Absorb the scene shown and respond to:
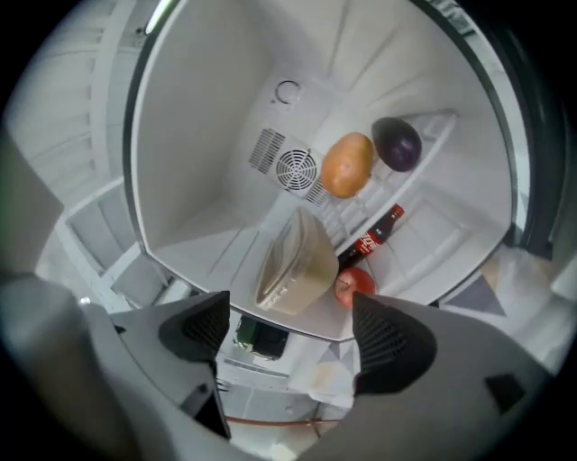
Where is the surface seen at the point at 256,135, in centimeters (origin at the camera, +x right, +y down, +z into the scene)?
(-6.3, -18.6, 23.8)

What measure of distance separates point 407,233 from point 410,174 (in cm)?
19.8

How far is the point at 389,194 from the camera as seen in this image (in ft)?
0.38

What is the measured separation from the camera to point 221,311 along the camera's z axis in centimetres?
6.8

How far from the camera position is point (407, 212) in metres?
0.24

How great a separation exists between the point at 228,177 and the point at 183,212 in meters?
0.13

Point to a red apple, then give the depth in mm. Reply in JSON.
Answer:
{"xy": [352, 284], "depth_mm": 223}

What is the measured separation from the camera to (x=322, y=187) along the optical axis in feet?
0.90

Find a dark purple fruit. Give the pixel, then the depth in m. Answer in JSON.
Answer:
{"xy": [397, 144], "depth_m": 0.089}

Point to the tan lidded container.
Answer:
(293, 261)

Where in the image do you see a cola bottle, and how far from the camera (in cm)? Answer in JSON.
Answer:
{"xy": [370, 237], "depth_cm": 26.6}

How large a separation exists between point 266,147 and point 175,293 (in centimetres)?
61.9

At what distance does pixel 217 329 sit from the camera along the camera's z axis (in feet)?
0.20

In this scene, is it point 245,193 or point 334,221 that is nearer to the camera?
point 334,221

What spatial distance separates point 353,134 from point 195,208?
30.1 centimetres

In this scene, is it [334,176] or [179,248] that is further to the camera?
[179,248]

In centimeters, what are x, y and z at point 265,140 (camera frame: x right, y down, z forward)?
(-4.5, -17.5, 24.3)

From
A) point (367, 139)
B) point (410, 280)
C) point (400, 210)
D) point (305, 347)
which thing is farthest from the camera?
point (305, 347)

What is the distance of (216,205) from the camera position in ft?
1.02

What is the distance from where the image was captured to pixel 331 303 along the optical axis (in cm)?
29.0

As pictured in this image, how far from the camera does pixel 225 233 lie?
282 millimetres
